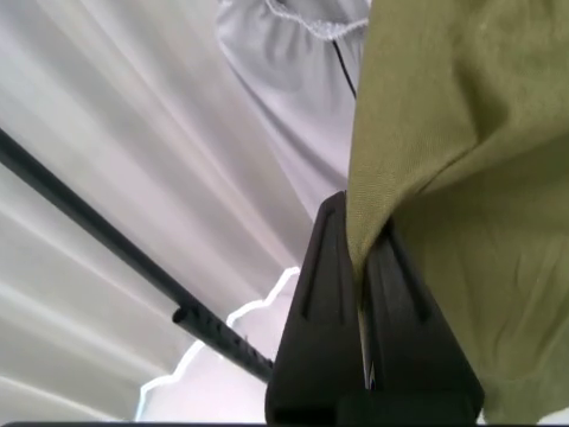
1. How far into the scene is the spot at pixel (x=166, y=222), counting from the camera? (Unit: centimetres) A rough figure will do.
about 113 cm
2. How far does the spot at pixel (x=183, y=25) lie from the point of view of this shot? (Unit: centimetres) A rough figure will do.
about 91 cm
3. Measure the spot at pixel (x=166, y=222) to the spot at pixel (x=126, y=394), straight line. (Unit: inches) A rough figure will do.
about 26 in
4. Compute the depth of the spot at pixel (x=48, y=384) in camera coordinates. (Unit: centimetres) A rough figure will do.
about 119 cm
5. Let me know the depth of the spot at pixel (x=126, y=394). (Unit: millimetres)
about 1364 mm
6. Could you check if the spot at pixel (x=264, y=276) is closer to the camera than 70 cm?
no
